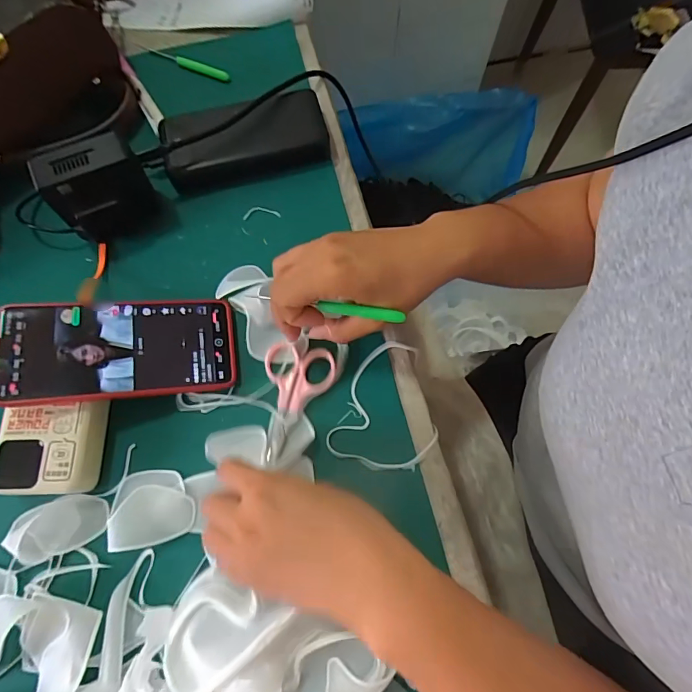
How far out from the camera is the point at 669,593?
19.9cm

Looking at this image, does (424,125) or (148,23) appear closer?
(148,23)

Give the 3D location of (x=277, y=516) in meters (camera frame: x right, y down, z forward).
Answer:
(-0.038, 0.094, 0.239)

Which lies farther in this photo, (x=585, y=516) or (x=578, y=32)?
(x=578, y=32)

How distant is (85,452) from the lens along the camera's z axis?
318 millimetres

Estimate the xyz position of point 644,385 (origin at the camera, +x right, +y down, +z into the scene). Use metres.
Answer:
(0.146, 0.020, 0.213)

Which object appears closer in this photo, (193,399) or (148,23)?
(193,399)

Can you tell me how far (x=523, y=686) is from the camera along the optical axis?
22.5 cm

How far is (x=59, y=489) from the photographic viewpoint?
31.0 centimetres

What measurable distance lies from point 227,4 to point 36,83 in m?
0.214

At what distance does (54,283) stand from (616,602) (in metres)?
0.476

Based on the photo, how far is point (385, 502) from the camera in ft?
1.072

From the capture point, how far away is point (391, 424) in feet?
1.148

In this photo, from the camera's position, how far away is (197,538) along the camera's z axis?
0.327 metres

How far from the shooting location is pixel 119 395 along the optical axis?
1.070ft

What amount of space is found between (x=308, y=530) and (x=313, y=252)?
17.9 centimetres

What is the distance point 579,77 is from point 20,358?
77.99 inches

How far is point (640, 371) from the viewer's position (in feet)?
0.711

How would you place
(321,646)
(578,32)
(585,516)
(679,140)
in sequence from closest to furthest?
(679,140)
(585,516)
(321,646)
(578,32)

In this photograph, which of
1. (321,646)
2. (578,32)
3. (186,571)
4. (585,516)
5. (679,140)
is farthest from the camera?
(578,32)

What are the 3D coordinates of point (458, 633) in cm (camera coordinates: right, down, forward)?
(5.9, 15.0, 22.6)

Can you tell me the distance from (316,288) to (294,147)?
194 mm
